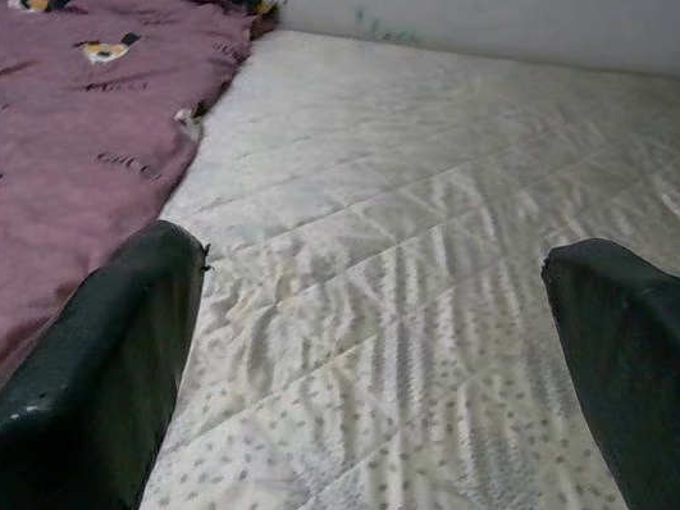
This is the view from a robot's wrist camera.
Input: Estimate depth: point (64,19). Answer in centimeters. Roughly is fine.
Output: 107 cm
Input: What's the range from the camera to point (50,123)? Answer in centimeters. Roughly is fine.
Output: 78 cm
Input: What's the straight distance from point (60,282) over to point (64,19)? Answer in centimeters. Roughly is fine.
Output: 81 cm
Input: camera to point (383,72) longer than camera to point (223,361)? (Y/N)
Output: Y
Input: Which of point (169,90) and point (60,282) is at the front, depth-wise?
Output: Point (60,282)
